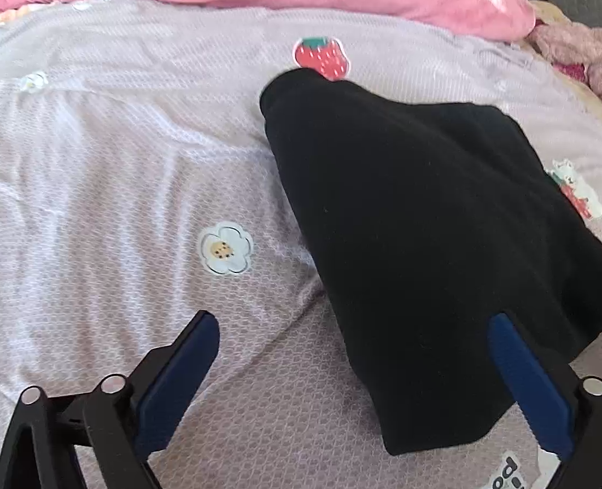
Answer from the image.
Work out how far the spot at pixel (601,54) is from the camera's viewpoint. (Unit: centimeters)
Its depth is about 52.9 cm.

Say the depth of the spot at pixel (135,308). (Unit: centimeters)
It's 16.6 cm away.

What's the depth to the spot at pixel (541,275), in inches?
Approximately 5.8 in.

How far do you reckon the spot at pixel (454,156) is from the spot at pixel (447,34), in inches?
Estimated: 15.4 in.

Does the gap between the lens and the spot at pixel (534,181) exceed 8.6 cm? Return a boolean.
true

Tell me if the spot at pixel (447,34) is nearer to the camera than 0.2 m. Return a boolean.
false

